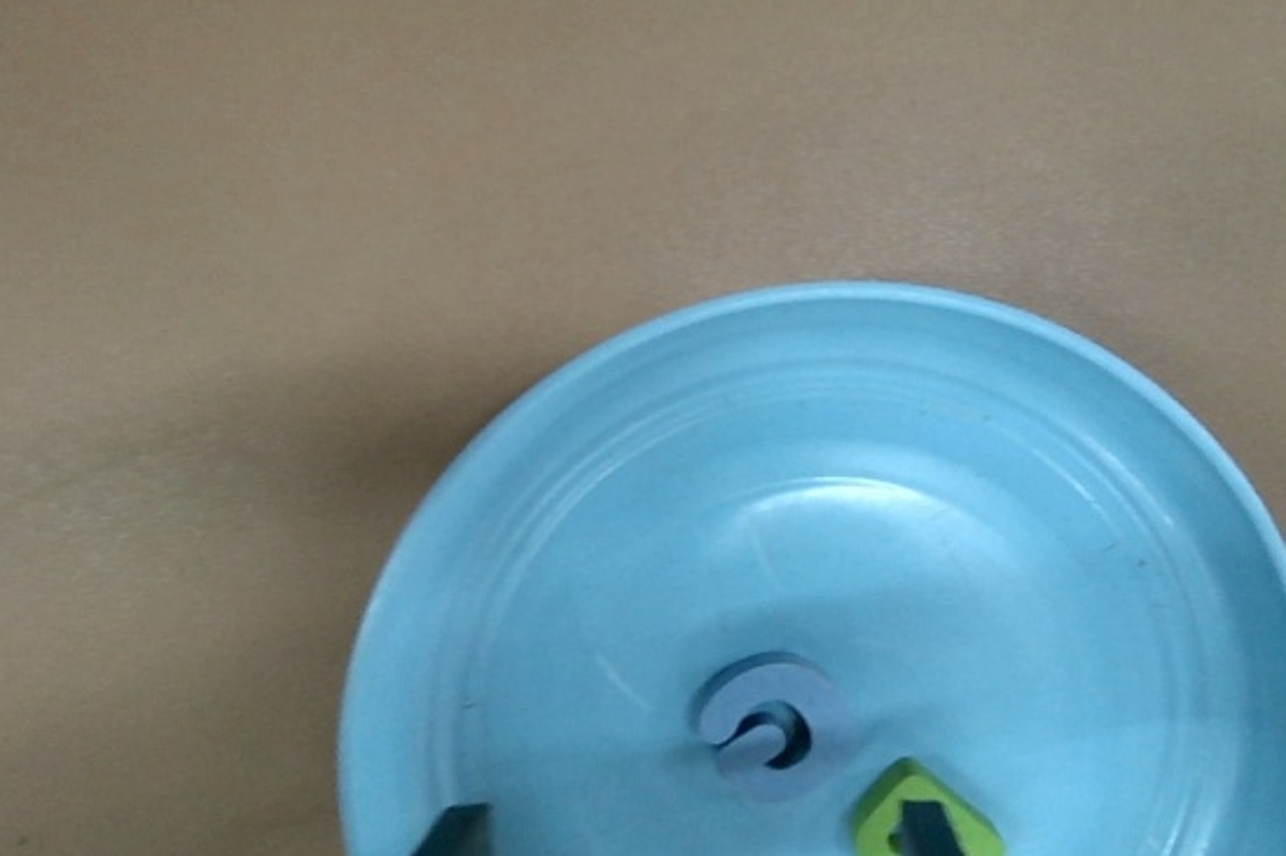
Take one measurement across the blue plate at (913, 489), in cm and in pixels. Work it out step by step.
Actual span ~ 19.0 cm
Edge pixels: (341, 800), (1283, 548)
Apparent span = sqrt((1283 - 341)**2 + (800 - 548)**2) = 975 px
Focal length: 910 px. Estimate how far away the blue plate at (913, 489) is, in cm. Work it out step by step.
Depth = focal length * actual span / apparent span = 910 * 19.0 / 975 = 17.7 cm
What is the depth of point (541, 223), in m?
0.185
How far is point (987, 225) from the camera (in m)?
0.188
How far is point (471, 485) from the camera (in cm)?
16.9
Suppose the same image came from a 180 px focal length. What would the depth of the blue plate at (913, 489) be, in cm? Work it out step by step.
Depth = focal length * actual span / apparent span = 180 * 19.0 / 975 = 3.5 cm
